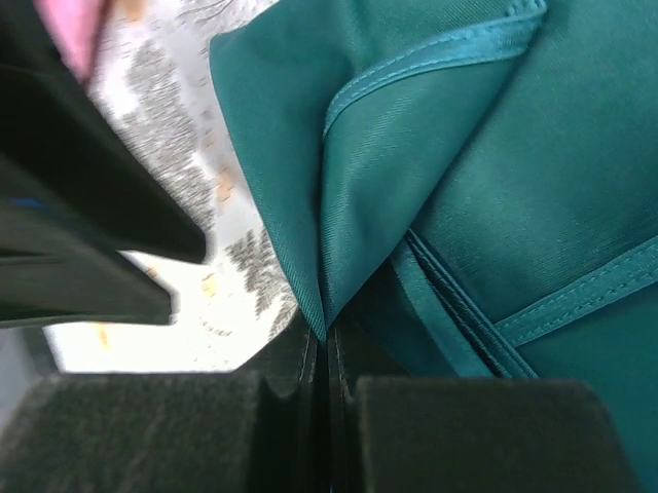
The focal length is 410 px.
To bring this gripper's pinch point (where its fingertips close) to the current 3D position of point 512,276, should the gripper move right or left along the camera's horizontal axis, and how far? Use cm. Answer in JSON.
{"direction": "right", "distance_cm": 5.3}

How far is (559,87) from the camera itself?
102mm

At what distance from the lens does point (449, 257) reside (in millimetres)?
124

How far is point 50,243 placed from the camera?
10.4 cm

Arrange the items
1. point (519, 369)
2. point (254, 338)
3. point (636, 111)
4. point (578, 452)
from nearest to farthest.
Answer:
point (578, 452) < point (636, 111) < point (519, 369) < point (254, 338)

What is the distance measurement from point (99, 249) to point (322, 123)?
76 mm

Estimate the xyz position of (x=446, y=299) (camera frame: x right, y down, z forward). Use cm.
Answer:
(3.6, 1.5, 12.4)

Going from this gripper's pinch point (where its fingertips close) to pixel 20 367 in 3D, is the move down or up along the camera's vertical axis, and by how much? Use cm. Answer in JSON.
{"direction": "down", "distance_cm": 13.5}

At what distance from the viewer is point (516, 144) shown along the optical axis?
0.359ft

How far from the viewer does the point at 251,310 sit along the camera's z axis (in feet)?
0.644

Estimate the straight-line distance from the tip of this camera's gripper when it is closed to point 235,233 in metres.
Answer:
0.071

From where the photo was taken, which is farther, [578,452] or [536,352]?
[536,352]

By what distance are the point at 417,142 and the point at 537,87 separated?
3.3cm

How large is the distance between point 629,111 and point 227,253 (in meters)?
0.167

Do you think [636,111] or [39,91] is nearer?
[636,111]

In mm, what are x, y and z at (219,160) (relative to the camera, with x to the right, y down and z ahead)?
(-54, -45, 199)

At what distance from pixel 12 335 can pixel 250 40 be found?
597 millimetres

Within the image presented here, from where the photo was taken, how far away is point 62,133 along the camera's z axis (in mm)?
128

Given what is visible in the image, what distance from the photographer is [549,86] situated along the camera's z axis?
10.4 cm

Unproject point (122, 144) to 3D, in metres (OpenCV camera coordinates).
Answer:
(-0.070, -0.036, 0.135)

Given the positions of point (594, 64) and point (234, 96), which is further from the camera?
point (234, 96)

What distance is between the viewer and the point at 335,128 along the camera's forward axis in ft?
0.416

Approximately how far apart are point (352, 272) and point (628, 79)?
0.081 meters

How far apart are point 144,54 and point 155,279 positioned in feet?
0.584

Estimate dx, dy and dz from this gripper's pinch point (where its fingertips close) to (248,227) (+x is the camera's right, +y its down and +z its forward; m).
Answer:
(-0.037, -0.030, 0.042)

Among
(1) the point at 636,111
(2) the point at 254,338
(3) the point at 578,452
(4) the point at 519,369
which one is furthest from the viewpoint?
(2) the point at 254,338

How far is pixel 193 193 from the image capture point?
21.7 centimetres
